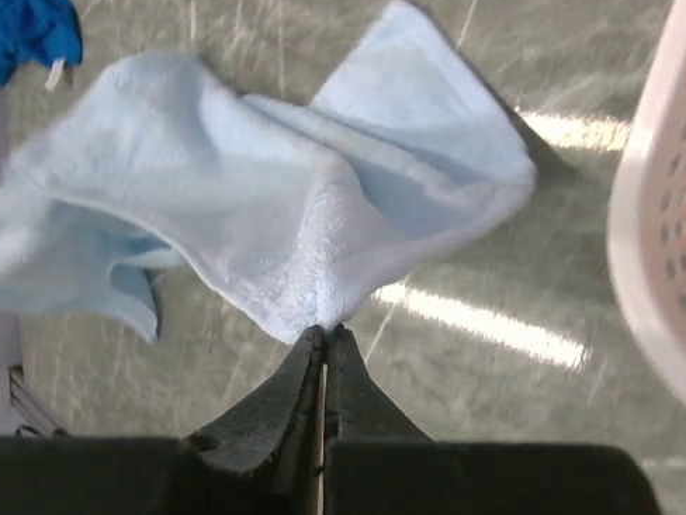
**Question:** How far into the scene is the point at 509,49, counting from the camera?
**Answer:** It's about 28.4 cm away.

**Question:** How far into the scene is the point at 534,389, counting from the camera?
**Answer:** It's about 29.6 cm away.

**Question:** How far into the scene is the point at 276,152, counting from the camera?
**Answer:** It's about 36.2 cm away.

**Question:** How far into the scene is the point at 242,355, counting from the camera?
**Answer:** It's about 47.0 cm away.

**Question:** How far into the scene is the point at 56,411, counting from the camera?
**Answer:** It's about 79.8 cm away.

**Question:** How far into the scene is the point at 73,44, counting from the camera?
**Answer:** It's about 60.0 cm away.

